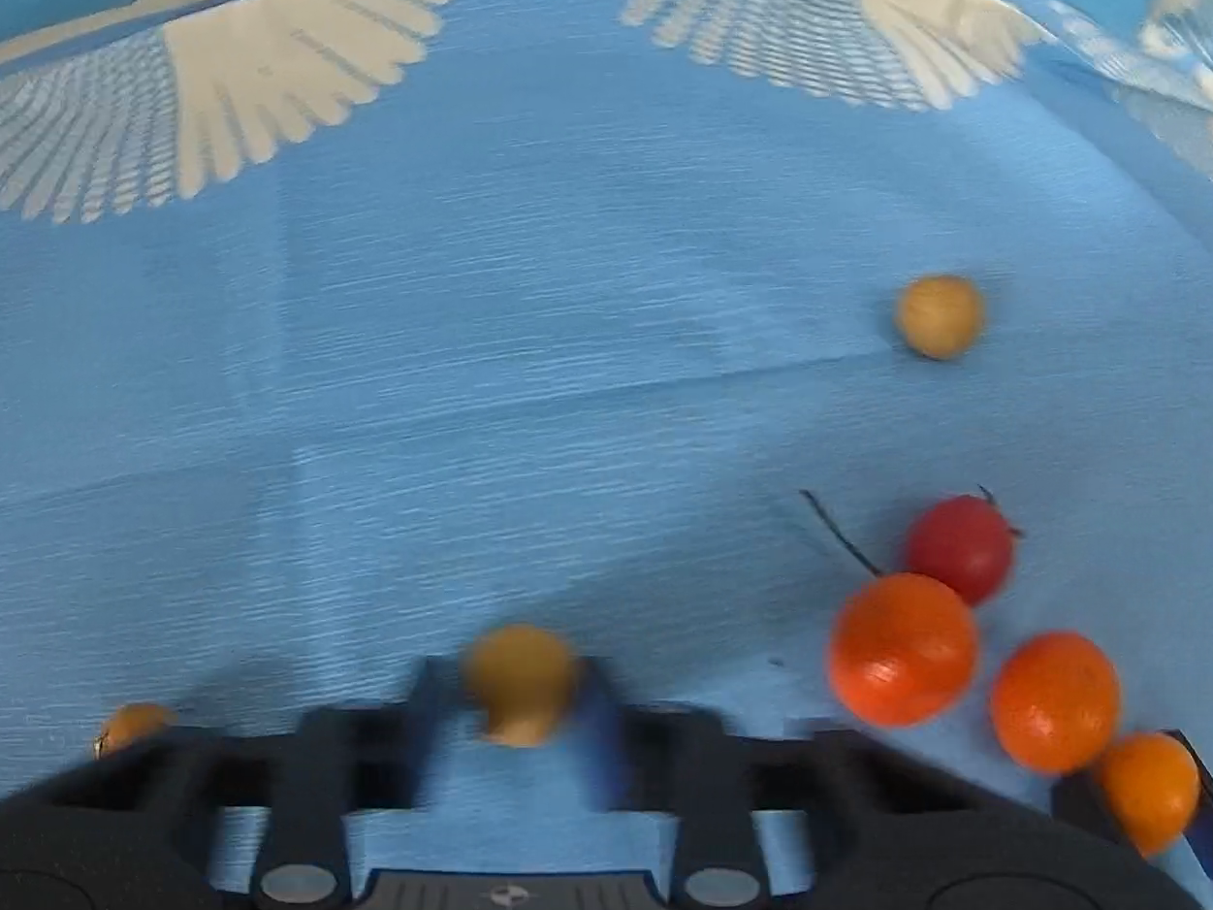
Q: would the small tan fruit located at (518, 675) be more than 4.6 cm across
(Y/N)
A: N.
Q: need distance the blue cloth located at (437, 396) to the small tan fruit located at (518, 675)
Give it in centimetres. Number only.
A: 8.2
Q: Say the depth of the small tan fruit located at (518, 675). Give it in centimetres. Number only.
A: 13.7
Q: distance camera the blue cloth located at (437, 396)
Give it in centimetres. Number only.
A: 18.7
